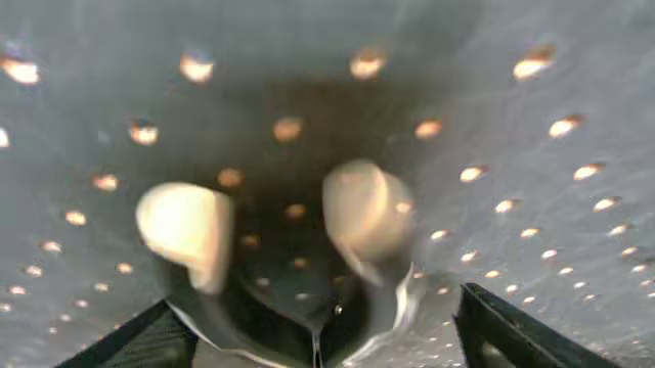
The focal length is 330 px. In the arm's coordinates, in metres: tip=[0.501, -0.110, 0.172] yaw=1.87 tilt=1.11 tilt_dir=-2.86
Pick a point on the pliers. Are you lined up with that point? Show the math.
Pliers: at (364, 209)
Spot straight below the gripper: (316, 337)
Gap right in the picture ≈ 0.006 m
Gap up in the picture ≈ 0.009 m
Picture right, in the arm's axes = (cos(yaw), sin(yaw)) = (cos(1.87), sin(1.87)) = (-0.295, 0.956)
Picture up, in the arm's axes = (-sin(yaw), cos(yaw)) = (-0.956, -0.295)
Move = gap right × picture right + gap up × picture up = 0.006 × (-0.295, 0.956) + 0.009 × (-0.956, -0.295) = (-0.010, 0.003) m
Goal = tip + move = (0.501, -0.110) + (-0.010, 0.003) = (0.491, -0.107) m
Distance to move = √((-0.010)² + 0.003²) = 0.010 m
Lined up (within 0.02 m)? 0.010 < 0.02, so yes
